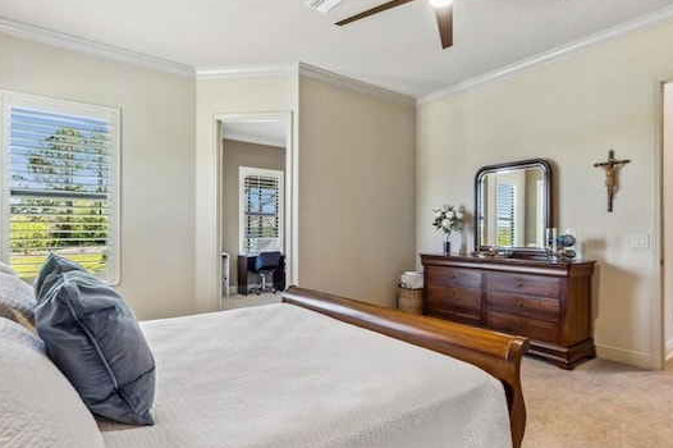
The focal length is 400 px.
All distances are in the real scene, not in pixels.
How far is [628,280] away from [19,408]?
390cm

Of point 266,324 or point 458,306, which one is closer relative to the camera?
point 266,324

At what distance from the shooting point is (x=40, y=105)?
354cm

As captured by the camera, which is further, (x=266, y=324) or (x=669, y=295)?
(x=669, y=295)

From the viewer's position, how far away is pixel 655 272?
9.94ft

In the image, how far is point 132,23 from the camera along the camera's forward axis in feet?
11.1

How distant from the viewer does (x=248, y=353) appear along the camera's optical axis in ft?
5.48

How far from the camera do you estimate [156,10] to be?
3.19 m

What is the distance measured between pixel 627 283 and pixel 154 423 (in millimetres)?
3624

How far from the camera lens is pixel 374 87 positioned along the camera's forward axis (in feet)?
15.5

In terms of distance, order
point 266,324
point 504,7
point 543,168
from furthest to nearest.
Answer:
point 543,168 → point 504,7 → point 266,324

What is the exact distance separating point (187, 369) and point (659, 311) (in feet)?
11.4

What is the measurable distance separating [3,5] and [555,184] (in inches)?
189

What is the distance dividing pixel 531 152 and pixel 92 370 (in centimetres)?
401

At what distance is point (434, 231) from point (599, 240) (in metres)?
1.90

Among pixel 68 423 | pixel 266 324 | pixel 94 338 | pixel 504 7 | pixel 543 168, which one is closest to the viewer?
pixel 68 423

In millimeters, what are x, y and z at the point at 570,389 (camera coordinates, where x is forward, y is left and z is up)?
(2714, -1673, -1185)

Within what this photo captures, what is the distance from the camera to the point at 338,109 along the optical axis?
4.50m

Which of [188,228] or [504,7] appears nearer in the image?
[504,7]

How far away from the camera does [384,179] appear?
16.0ft

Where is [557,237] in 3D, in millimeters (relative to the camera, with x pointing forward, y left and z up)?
(3570, -2057, -126)

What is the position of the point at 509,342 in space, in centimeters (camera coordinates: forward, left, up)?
(141, -64, -43)

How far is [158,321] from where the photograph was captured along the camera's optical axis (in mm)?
2232
